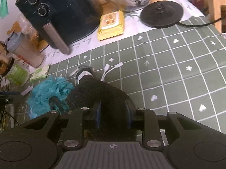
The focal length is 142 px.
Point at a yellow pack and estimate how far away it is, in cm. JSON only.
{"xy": [111, 25], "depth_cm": 44.2}
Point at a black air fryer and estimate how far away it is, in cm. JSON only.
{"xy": [58, 4], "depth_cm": 39.9}
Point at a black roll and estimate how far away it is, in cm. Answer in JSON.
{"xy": [84, 74], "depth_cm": 35.4}
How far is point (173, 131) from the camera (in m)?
0.070
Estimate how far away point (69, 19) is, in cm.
44.7
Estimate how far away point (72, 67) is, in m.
0.464
